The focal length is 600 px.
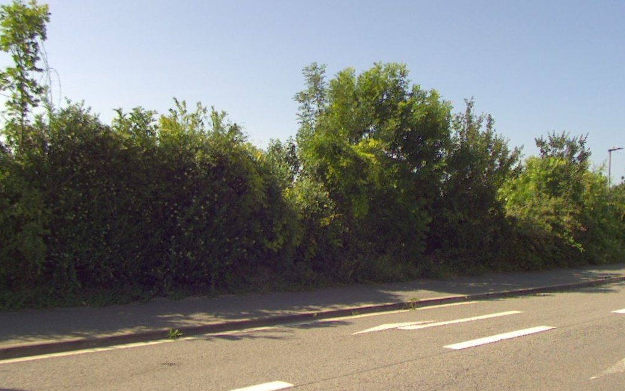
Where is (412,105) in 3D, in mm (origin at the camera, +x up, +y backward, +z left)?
(2441, -17392, -2814)

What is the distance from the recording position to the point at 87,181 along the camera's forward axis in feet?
34.3

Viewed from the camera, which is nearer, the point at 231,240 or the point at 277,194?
the point at 231,240

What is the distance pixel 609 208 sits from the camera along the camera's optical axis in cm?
2931

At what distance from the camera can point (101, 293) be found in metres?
10.5

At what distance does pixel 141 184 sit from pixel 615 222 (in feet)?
77.0

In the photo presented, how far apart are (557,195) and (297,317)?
59.0 ft

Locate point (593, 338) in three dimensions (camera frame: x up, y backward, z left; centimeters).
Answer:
(-197, -880, -400)

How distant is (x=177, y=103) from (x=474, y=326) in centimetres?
1002

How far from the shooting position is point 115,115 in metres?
10.5

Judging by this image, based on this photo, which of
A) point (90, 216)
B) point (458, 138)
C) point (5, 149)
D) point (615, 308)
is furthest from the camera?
point (458, 138)

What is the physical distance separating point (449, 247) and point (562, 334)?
32.7 ft

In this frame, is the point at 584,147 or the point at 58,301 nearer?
the point at 58,301

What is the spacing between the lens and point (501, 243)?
20.9m

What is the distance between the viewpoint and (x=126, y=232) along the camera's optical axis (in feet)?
35.4

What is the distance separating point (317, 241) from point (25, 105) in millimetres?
7354

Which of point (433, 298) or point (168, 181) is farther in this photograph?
point (433, 298)

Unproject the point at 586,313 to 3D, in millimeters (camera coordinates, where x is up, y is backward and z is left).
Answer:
(-2182, -11792, -5227)

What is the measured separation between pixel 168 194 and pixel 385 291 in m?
5.50

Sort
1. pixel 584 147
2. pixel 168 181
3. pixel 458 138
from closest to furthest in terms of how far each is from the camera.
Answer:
pixel 168 181, pixel 458 138, pixel 584 147

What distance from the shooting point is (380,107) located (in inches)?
681

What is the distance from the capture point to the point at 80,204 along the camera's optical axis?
406 inches

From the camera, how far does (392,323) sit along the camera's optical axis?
1004cm
